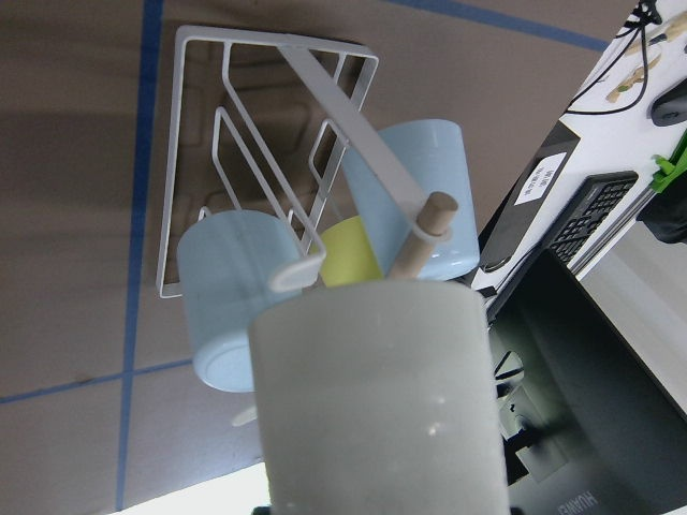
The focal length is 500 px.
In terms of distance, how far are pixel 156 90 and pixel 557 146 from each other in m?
0.493

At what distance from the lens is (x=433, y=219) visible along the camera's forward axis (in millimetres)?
211

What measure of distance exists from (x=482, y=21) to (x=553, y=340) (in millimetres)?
457

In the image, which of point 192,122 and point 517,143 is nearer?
point 192,122

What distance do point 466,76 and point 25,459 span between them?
1.941ft

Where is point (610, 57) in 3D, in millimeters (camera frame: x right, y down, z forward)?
(343, -256, 639)

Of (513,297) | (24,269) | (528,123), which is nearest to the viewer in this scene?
(24,269)

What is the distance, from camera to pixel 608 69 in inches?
25.61

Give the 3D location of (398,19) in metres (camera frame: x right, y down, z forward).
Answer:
(0.036, -0.160, 0.336)

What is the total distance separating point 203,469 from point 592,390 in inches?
23.05

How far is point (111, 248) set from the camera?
371 mm

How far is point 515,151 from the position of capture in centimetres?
51.5

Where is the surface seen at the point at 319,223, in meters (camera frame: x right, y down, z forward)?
(-0.023, -0.029, 0.449)

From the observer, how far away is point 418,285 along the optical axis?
0.118 m

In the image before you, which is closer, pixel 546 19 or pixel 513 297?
pixel 546 19

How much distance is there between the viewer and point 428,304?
0.381 ft

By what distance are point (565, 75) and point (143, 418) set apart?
0.581 meters

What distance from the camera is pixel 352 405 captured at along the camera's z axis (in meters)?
0.105

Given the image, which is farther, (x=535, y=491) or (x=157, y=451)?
(x=535, y=491)

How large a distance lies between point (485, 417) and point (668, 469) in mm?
578

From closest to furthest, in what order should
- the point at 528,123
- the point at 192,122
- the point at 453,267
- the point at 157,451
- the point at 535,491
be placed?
the point at 453,267 < the point at 192,122 < the point at 528,123 < the point at 157,451 < the point at 535,491

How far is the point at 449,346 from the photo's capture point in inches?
4.50

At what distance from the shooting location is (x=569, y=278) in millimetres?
632
